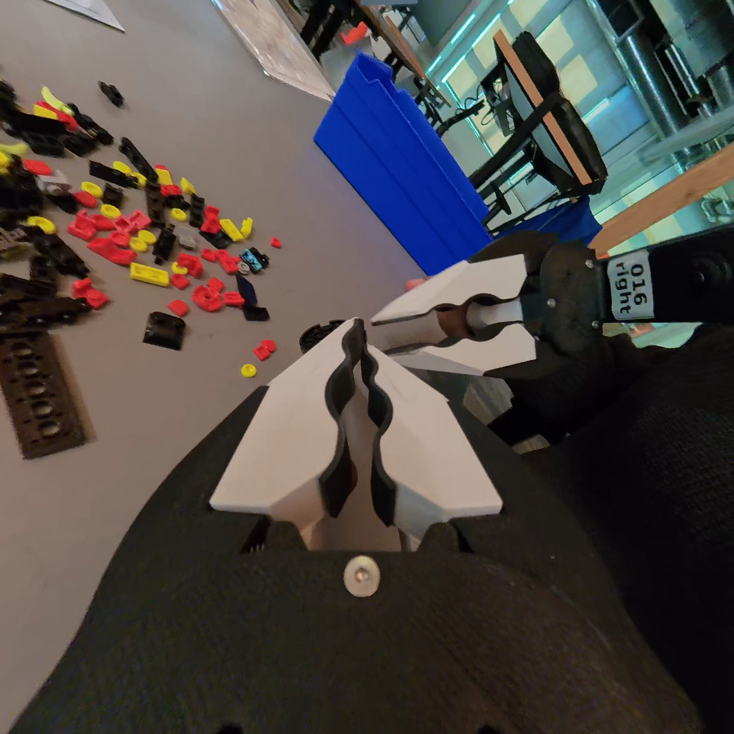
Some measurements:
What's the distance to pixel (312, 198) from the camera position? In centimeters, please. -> around 33.3 cm
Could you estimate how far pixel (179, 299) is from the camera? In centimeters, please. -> around 17.2 cm
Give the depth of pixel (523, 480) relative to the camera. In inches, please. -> around 2.8 in
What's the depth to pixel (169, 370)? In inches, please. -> around 6.0 in
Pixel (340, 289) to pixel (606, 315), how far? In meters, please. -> around 0.208 m
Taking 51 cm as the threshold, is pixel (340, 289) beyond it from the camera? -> no
